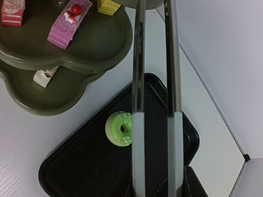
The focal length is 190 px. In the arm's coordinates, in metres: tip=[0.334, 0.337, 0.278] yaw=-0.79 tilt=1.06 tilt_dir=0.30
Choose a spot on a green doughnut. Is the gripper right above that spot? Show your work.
Green doughnut: at (119, 129)
Going straight down, the gripper lands at: (59, 159)
Error right in the image ~ 0.103 m
Error up in the image ~ 0.066 m
Image right, in the arm's axes = (cos(yaw), sin(yaw)) = (cos(-0.79), sin(-0.79)) = (0.704, -0.710)
Image up, in the arm's axes = (-sin(yaw), cos(yaw)) = (0.710, 0.704)
Move = error right * image right + error up * image up = 0.103 * (0.704, -0.710) + 0.066 * (0.710, 0.704) = (0.119, -0.027) m
New position = tip + move = (0.334, 0.337) + (0.119, -0.027) = (0.453, 0.310) m
Length of the move = sqrt(0.119**2 + (-0.027)**2) = 0.122 m
Lined up (within 0.02 m)? 0.122 >= 0.02, so no
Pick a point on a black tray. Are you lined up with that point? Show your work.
Black tray: at (79, 173)
Going straight down, the gripper lands at: (59, 159)
Error right in the image ~ 0.040 m
Error up in the image ~ -0.022 m
Image right, in the arm's axes = (cos(yaw), sin(yaw)) = (cos(-0.79), sin(-0.79)) = (0.704, -0.710)
Image up, in the arm's axes = (-sin(yaw), cos(yaw)) = (0.710, 0.704)
Move = error right * image right + error up * image up = 0.040 * (0.704, -0.710) + (-0.022) * (0.710, 0.704) = (0.013, -0.044) m
New position = tip + move = (0.334, 0.337) + (0.013, -0.044) = (0.347, 0.293) m
Length of the move = sqrt(0.013**2 + (-0.044)**2) = 0.046 m
Lined up (within 0.02 m)? 0.046 >= 0.02, so no
